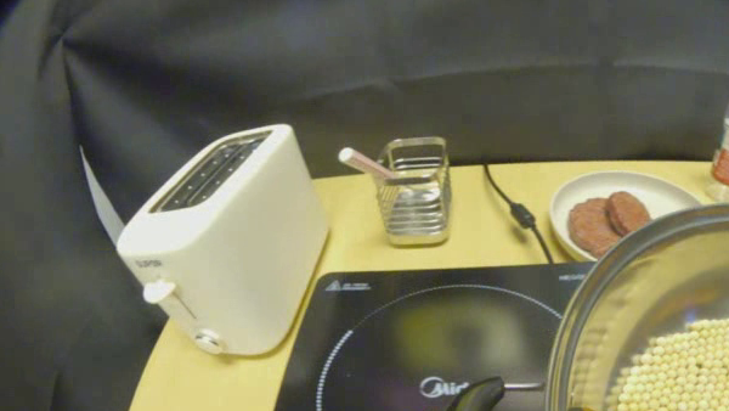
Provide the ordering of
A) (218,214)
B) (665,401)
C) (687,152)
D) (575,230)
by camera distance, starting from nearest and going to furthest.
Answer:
(665,401), (218,214), (575,230), (687,152)

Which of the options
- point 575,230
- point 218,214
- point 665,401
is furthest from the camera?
point 575,230

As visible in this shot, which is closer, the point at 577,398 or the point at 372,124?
the point at 577,398

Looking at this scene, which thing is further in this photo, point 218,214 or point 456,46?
point 456,46

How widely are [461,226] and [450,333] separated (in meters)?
0.218

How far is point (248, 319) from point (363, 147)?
0.353 metres

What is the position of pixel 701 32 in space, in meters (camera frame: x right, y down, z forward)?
(0.437, -0.311, 0.345)

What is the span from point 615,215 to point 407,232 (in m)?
0.246

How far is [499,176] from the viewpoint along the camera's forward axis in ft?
1.788

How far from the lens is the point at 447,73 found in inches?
19.61

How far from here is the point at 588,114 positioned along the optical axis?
1.593 feet

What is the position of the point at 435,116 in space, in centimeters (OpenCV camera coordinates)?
(9.6, -14.7, 54.2)

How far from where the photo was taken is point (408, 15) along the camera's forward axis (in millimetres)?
454

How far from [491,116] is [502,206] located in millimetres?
153

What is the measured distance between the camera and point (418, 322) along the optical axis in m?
0.294

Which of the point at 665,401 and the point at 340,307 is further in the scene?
the point at 340,307

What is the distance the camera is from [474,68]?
0.485 m

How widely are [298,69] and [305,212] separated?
0.792 ft

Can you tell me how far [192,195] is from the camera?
33.7 cm

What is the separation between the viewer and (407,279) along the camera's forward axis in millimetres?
341

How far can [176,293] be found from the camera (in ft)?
0.989

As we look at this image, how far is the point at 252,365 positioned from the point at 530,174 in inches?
18.45

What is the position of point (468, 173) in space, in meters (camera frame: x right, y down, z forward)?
(0.156, -0.057, 0.574)
